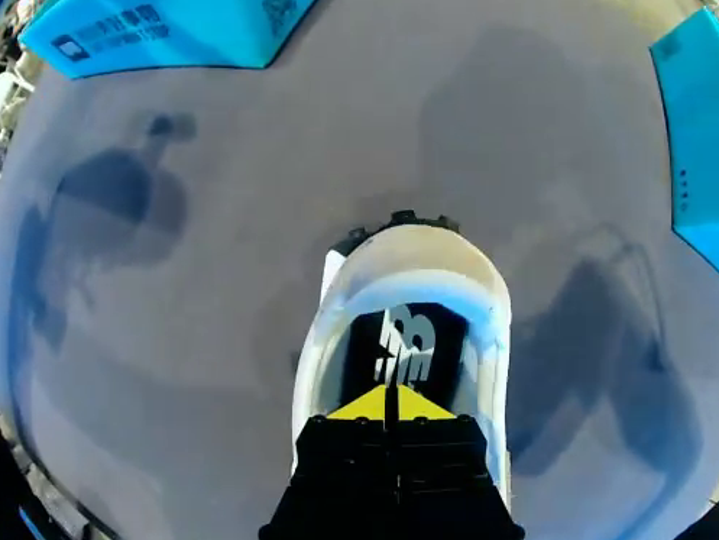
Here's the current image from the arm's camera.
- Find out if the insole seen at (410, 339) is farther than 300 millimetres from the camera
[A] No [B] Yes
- [A] No
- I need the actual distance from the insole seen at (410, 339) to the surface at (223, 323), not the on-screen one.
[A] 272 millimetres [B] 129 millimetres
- [B] 129 millimetres
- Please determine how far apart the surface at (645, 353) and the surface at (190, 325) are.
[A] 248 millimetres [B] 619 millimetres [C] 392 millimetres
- [C] 392 millimetres
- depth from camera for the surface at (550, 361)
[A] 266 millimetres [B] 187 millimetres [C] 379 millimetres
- [B] 187 millimetres
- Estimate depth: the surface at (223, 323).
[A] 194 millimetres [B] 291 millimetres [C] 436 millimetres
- [A] 194 millimetres
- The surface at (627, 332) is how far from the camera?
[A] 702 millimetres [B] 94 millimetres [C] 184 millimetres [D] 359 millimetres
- [C] 184 millimetres
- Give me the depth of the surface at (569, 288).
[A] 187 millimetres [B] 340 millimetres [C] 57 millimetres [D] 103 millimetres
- [A] 187 millimetres
